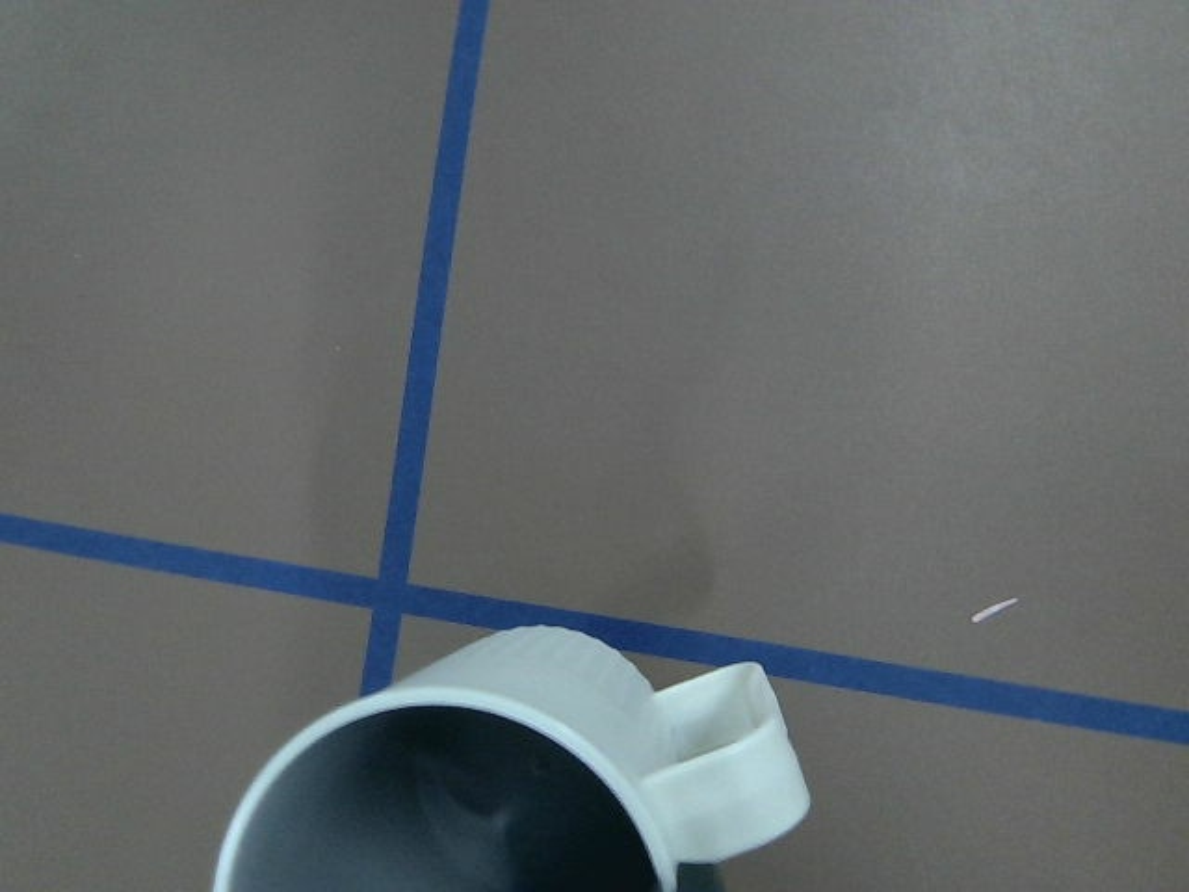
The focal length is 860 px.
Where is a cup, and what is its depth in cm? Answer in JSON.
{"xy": [671, 772], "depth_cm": 15.9}
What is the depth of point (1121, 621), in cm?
26.0
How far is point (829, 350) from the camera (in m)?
0.271
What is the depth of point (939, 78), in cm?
27.3
